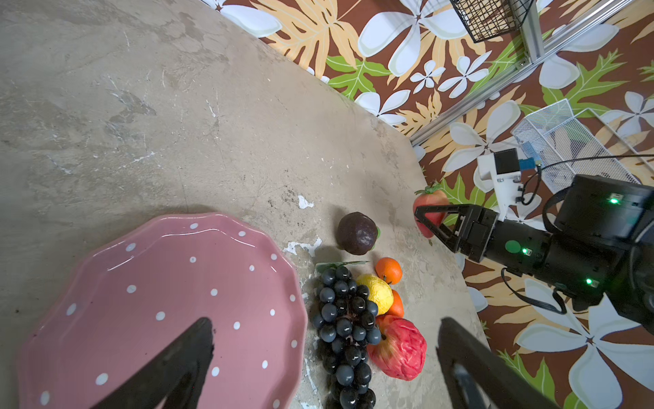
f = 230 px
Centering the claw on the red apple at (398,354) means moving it 8.8 centimetres right and 18.9 centimetres down.
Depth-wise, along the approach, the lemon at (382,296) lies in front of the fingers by 16.1 centimetres.
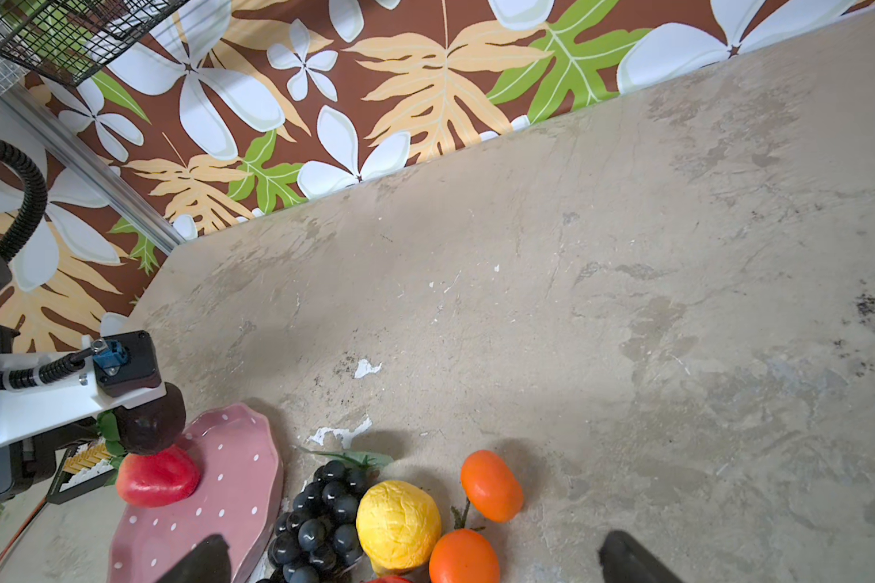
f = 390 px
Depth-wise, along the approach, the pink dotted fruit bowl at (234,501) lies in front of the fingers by 19.4 centimetres.
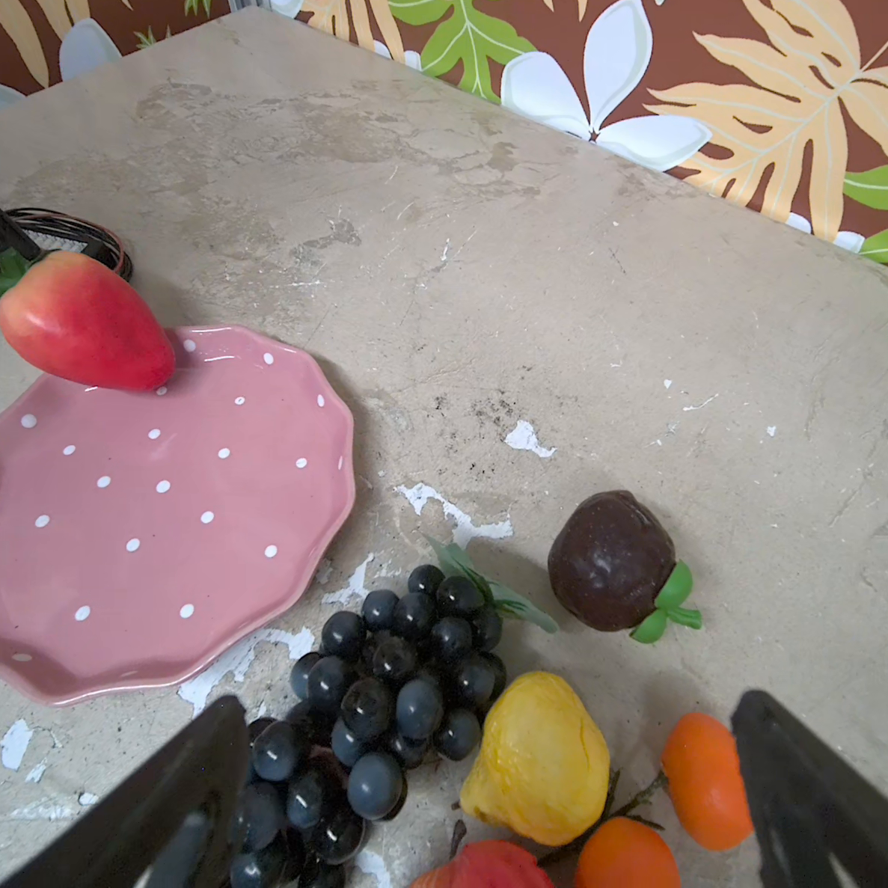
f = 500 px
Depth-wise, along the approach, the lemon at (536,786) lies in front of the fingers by 4.6 centimetres.
